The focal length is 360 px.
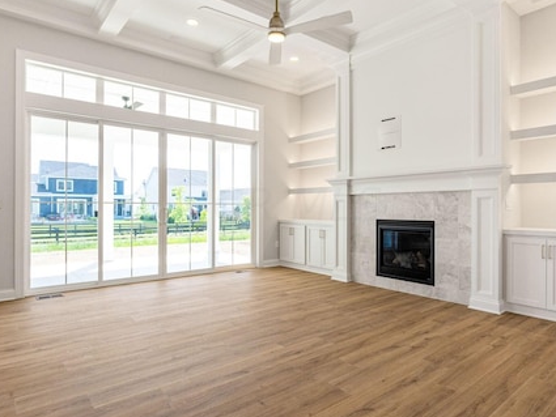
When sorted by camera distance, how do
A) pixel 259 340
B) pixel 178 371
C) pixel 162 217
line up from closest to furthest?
pixel 178 371 < pixel 259 340 < pixel 162 217

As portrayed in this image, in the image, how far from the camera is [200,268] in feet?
20.3

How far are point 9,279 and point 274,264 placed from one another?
397cm

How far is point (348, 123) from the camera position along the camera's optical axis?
5.53 metres

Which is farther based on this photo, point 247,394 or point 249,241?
point 249,241

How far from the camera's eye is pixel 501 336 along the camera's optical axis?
10.2 feet

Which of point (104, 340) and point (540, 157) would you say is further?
point (540, 157)

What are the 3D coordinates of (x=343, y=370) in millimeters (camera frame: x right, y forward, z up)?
(456, 2482, -1113)

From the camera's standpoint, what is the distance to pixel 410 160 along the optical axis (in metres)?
4.72

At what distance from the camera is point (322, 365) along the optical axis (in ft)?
8.42

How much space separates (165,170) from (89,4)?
7.71 feet

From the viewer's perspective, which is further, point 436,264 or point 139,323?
point 436,264

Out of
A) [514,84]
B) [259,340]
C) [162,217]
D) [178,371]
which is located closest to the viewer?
[178,371]

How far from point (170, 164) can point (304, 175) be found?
266cm

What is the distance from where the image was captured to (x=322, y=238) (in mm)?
6151

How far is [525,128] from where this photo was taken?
4.07 meters

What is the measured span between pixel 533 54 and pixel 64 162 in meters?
6.07

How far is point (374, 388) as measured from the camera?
2229mm

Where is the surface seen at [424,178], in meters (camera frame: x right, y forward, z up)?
(1.88, 4.52, 0.39)

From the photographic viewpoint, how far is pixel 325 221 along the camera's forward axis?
6089 mm

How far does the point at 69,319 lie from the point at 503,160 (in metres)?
4.79

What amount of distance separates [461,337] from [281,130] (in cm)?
503

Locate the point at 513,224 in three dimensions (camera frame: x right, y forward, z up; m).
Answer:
(2.71, 4.02, -0.18)
